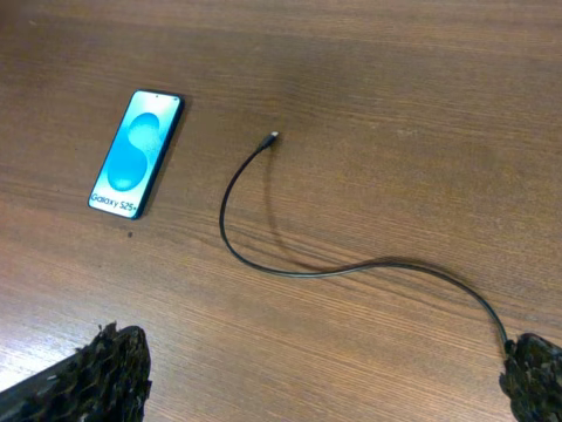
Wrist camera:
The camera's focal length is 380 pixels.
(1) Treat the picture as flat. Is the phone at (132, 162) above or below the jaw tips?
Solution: above
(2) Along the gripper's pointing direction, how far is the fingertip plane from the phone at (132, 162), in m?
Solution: around 0.361m
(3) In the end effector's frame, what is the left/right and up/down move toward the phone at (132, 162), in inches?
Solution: left by 9.6in, then down by 2.6in
